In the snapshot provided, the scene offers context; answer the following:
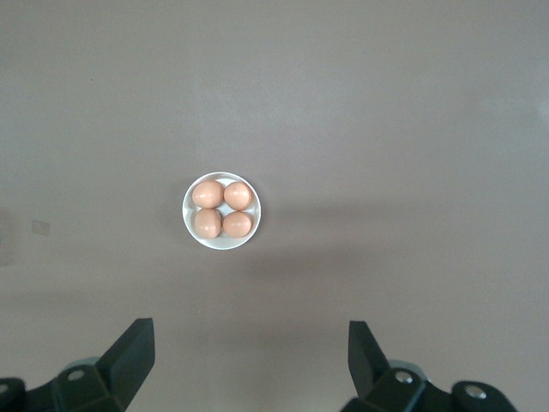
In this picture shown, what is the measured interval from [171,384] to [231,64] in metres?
0.57

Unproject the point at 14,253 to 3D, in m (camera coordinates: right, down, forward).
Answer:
(-0.452, 0.080, 0.566)

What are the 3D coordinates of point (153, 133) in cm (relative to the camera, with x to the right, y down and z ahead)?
(-19.7, -11.9, 53.3)

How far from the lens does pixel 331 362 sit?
1.945ft

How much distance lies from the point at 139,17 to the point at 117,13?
35mm

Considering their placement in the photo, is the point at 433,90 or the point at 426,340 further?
the point at 426,340

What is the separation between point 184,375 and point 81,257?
0.914 ft

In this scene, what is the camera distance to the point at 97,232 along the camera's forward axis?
0.56 metres

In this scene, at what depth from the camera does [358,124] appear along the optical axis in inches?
20.80

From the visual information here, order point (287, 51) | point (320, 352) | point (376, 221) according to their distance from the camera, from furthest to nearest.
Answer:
point (320, 352), point (376, 221), point (287, 51)

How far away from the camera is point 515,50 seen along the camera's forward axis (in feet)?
1.67

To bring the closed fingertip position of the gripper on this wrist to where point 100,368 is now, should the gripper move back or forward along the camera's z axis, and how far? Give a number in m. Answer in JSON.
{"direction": "back", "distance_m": 0.050}

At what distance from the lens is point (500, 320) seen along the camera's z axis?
0.58 m

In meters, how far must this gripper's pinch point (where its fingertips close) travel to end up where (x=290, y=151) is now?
0.40

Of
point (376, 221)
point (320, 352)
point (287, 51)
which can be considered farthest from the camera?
point (320, 352)

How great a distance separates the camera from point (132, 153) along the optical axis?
0.54 m

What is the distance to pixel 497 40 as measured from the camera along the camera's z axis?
0.51 meters

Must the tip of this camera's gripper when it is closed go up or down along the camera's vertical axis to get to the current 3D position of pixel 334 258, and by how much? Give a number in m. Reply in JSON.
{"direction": "down", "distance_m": 0.027}

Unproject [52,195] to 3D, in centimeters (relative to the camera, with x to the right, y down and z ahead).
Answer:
(-37.4, -2.0, 55.0)

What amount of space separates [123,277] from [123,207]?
12.4 centimetres

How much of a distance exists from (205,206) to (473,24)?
49.6 cm

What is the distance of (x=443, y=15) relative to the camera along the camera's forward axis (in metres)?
0.50

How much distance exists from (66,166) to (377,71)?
524 millimetres

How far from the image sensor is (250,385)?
23.69 inches

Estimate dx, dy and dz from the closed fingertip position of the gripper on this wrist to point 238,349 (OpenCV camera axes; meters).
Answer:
(-0.057, 0.195, 0.427)
